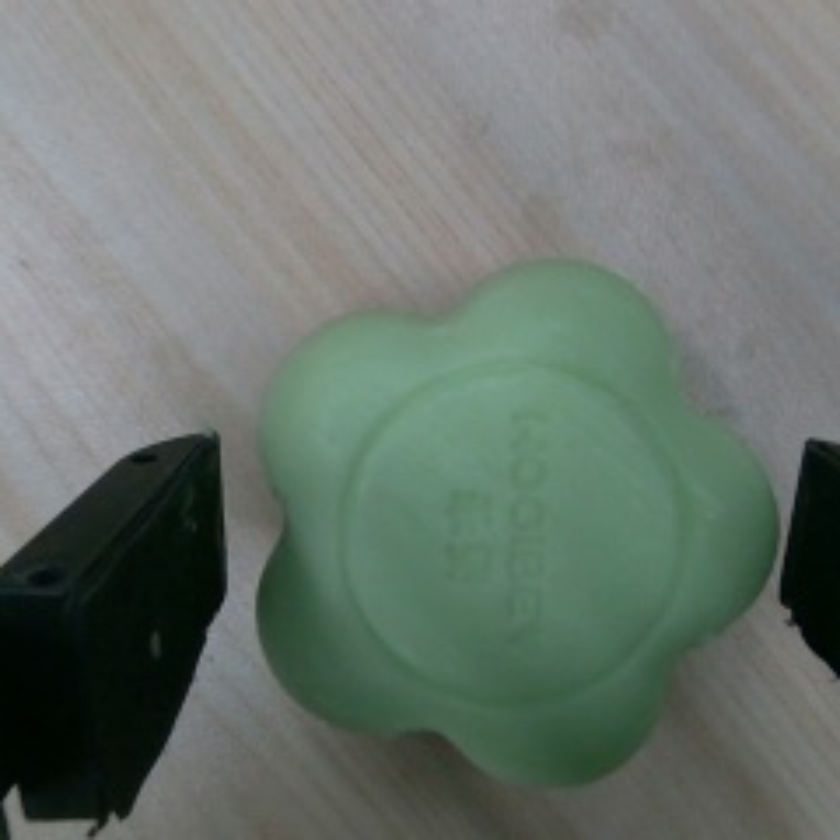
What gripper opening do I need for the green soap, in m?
0.057 m.
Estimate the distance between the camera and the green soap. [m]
0.085 m.
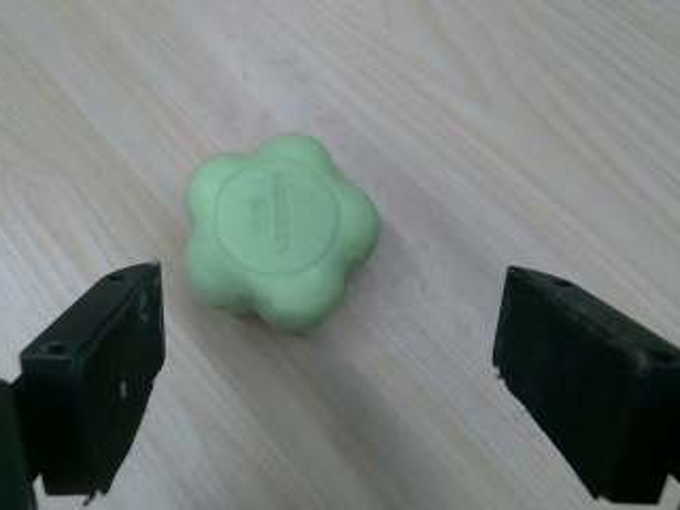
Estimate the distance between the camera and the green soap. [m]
0.142 m.
